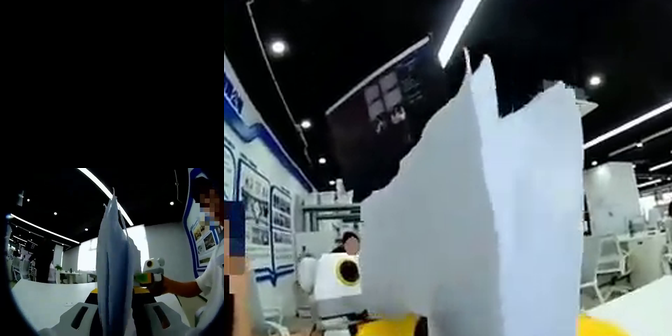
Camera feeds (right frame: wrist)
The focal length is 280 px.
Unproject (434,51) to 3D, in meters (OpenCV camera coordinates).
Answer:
(-0.048, -0.345, 0.771)

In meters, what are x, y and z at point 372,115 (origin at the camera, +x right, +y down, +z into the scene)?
(-0.263, -0.182, 0.931)

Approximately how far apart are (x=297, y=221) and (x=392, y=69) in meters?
4.259

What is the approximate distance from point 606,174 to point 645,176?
1.032 m

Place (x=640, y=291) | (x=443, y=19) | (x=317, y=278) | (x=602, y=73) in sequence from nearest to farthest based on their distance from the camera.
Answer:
(x=317, y=278) < (x=640, y=291) < (x=443, y=19) < (x=602, y=73)

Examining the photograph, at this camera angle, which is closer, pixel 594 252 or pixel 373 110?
pixel 373 110

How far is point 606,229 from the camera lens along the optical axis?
501.8 cm

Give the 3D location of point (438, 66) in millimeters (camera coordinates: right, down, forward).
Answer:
(-33, -291, 768)

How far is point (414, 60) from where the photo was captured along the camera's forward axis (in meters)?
0.799

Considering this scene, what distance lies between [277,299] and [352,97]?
3033 mm

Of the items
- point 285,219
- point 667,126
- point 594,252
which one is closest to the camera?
point 594,252

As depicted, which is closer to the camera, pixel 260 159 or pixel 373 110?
pixel 373 110

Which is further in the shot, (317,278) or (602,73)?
(602,73)

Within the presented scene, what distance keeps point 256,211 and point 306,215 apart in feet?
7.443

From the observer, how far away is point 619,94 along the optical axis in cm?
346.7

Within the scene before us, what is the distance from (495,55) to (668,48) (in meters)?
2.190

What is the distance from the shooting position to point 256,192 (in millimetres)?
2595

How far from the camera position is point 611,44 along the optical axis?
8.393 feet

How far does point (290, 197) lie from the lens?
398.6 cm

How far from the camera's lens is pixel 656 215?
465.1 centimetres

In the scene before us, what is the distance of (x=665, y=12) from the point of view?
189.2 centimetres

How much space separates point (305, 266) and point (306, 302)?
425.5 cm

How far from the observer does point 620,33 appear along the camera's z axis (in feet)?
7.794
